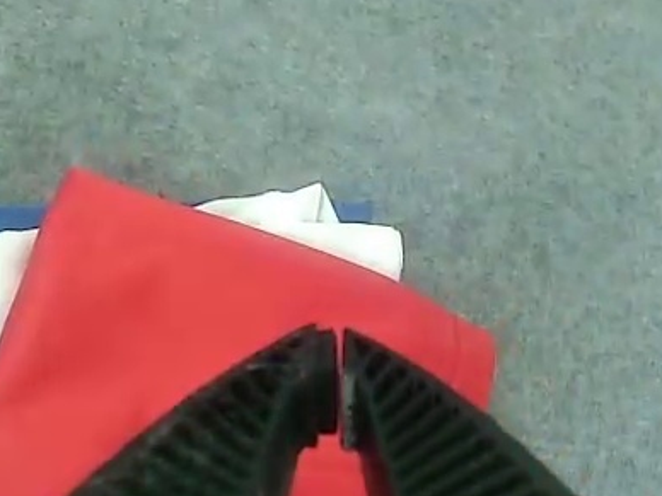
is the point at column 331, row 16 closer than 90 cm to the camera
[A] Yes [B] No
A
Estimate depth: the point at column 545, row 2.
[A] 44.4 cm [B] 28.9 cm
A
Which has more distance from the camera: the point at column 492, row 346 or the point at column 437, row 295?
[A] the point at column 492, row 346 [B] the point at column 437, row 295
B
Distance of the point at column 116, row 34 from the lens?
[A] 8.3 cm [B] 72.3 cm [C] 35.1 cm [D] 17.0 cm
C
